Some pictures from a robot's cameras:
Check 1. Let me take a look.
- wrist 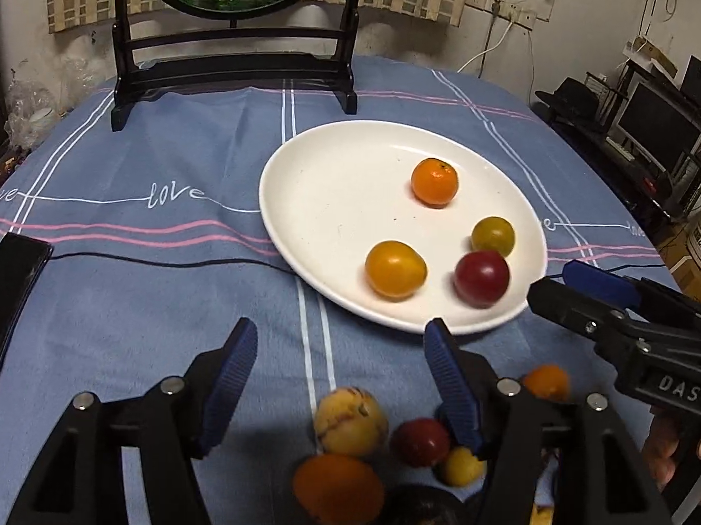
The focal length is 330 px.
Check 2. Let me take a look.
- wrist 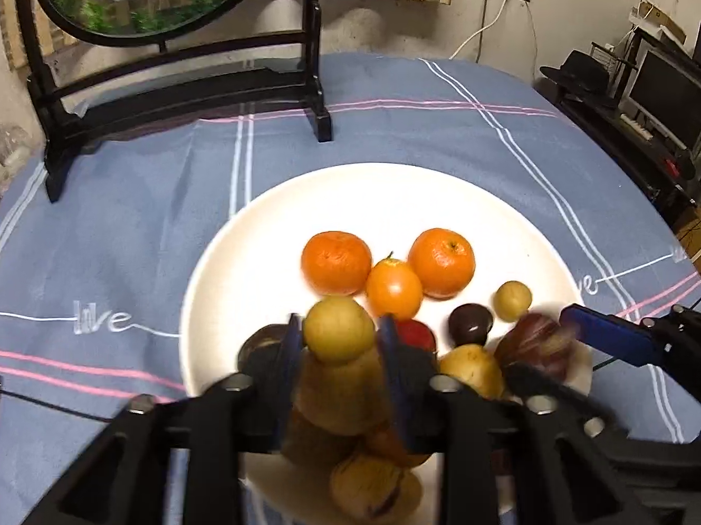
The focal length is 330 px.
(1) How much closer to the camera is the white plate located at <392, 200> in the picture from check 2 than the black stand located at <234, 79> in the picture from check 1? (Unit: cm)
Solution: 17.2
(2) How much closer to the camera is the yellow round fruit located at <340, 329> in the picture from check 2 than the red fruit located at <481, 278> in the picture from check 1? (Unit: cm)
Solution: 9.6
